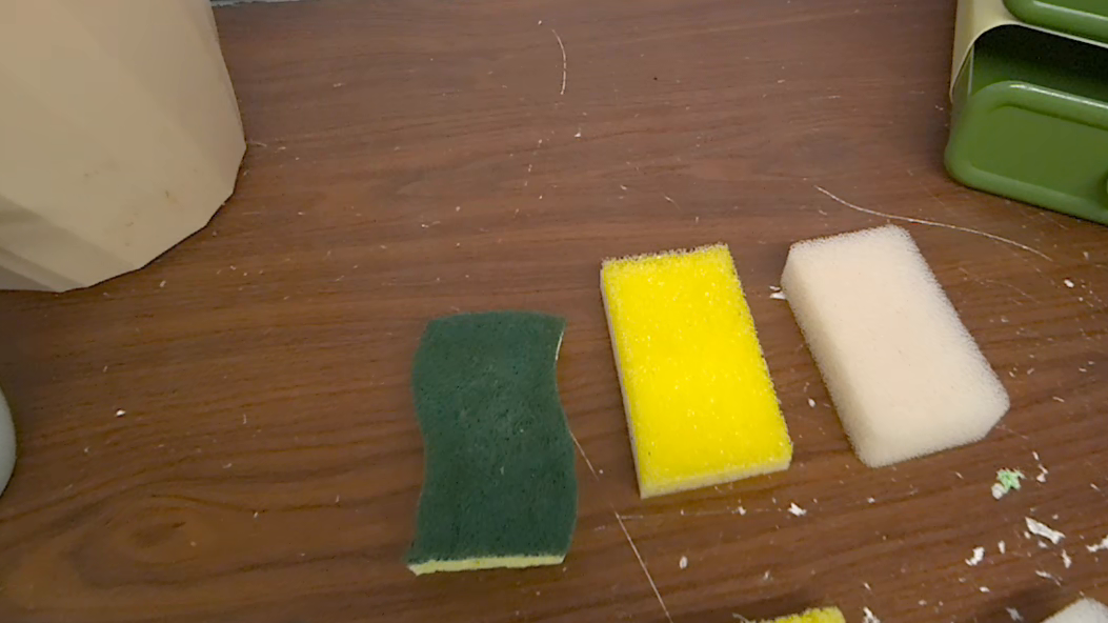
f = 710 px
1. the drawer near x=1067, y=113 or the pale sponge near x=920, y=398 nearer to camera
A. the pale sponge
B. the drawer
A
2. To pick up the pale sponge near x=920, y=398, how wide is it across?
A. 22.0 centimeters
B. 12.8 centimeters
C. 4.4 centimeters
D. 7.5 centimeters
D
